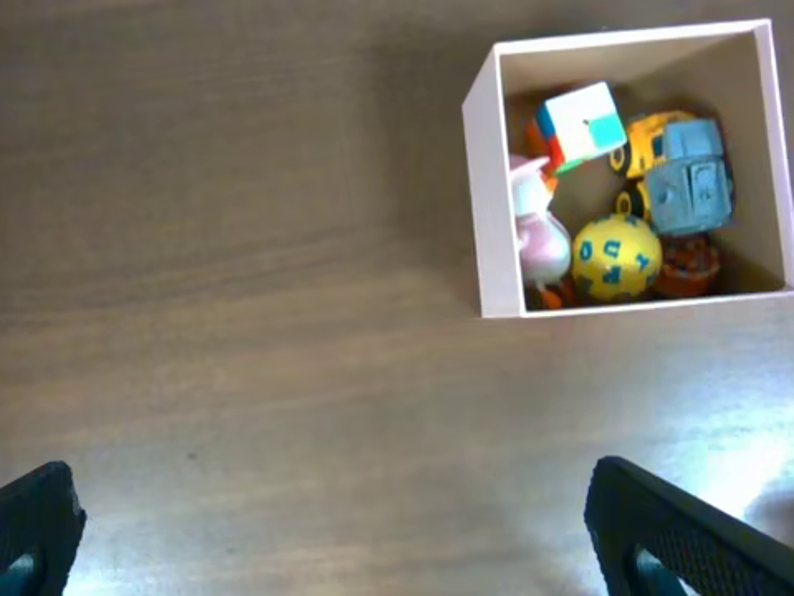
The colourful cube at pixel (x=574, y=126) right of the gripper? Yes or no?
yes
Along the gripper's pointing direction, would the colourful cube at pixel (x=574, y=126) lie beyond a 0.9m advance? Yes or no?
no
